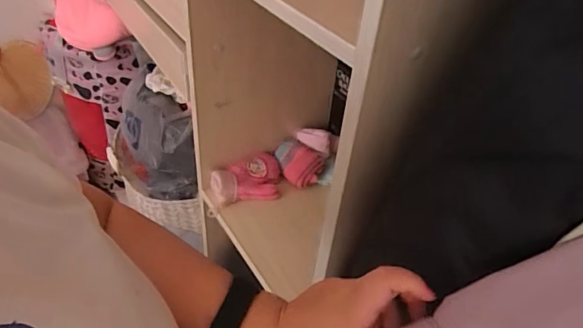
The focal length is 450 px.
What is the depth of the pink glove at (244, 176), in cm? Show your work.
Endpoints: (206, 188), (281, 175)
Physical size ~ 17.2 cm
Apparent size = sqrt((281 - 206)**2 + (188 - 175)**2) = 76 px
Depth = focal length * physical size / apparent size = 450 * 17.2 / 76 = 101.8 cm
